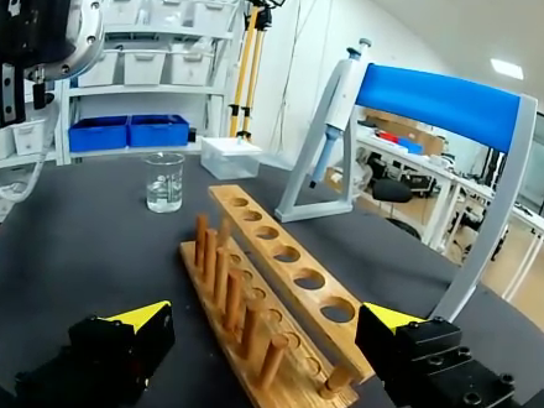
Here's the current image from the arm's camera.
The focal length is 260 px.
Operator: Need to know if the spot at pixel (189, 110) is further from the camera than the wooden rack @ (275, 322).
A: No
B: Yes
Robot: B: Yes
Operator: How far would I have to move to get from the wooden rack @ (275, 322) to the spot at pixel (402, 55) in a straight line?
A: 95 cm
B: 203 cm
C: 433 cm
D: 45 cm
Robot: C: 433 cm
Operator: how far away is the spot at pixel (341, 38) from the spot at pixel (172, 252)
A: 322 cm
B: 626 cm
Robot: A: 322 cm
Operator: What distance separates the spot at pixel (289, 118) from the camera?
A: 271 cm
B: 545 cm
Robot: A: 271 cm
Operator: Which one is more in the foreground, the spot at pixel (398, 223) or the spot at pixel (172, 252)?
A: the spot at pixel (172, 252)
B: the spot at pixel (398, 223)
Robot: A: the spot at pixel (172, 252)
